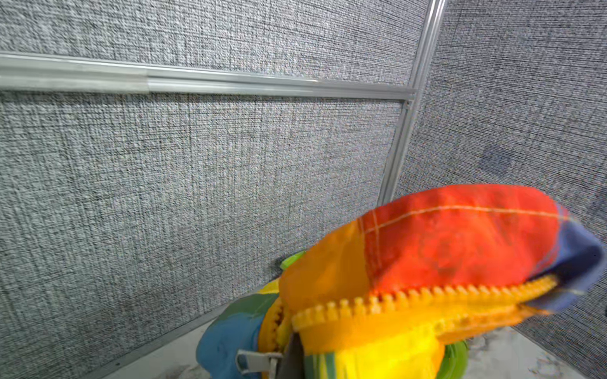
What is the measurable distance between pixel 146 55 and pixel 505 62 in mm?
770

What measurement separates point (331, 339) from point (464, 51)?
2.754 ft

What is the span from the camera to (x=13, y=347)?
1.354 ft

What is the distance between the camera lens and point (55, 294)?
1.391 ft

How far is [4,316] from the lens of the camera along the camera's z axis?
1.291 feet

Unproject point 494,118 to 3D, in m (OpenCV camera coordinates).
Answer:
(0.495, -0.171, 0.659)

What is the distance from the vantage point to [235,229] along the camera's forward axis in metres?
0.610

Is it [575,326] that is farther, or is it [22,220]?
[575,326]

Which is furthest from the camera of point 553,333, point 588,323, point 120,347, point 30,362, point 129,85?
point 553,333

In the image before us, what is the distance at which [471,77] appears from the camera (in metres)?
0.681

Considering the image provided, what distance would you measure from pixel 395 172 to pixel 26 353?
939 millimetres

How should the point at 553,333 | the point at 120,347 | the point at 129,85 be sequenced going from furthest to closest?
the point at 553,333, the point at 120,347, the point at 129,85

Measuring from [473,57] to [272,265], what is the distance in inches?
29.70

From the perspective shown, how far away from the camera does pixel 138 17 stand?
0.349m

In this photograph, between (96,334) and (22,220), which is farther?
(96,334)

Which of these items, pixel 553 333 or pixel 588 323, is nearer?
pixel 588 323

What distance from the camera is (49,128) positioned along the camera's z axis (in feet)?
1.131

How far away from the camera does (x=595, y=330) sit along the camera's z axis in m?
0.584

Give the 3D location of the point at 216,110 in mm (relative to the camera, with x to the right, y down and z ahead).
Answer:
(-156, -134, 471)

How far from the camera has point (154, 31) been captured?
365 mm

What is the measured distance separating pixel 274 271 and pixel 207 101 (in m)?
0.482

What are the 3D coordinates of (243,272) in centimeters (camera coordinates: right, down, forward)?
(-15.2, 19.9, 67.5)

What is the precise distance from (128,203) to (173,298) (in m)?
0.233
